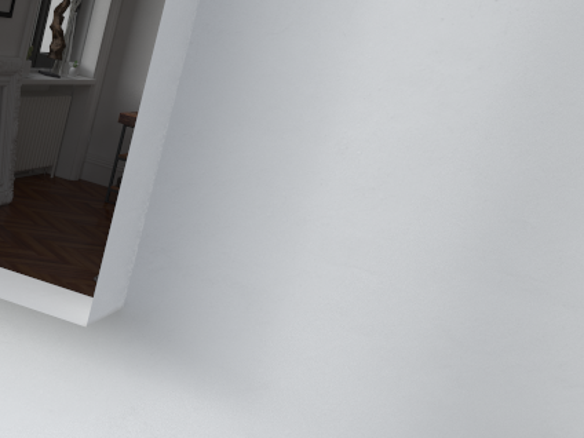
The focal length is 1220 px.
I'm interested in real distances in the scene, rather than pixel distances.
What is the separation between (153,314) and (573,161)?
1198 millimetres

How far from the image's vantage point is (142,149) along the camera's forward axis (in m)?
3.21

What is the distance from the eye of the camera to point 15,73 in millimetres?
8582

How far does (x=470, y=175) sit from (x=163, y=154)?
2.73 feet

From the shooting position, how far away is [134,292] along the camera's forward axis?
3.45m

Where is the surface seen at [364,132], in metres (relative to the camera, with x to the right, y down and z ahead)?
(0.19, -0.23, 3.28)

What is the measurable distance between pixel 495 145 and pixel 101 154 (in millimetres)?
7779

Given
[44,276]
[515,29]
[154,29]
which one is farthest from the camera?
[154,29]

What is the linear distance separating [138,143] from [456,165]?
0.83 meters

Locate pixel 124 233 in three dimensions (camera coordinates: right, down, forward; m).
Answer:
(-0.45, 0.04, 3.27)

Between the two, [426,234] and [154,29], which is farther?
[154,29]

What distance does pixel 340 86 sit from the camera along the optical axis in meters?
3.28

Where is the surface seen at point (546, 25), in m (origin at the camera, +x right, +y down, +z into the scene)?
(0.63, -0.48, 3.17)

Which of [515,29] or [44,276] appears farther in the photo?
[44,276]

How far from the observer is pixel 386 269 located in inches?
130

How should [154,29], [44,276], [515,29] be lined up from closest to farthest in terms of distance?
[515,29] < [44,276] < [154,29]

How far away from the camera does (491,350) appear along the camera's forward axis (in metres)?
3.28

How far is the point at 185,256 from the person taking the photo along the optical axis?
3413mm

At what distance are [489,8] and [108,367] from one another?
144 cm

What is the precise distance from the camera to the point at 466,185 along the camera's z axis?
10.6 ft

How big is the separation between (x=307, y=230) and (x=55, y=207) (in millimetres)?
6107

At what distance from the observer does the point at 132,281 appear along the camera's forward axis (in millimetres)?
3452
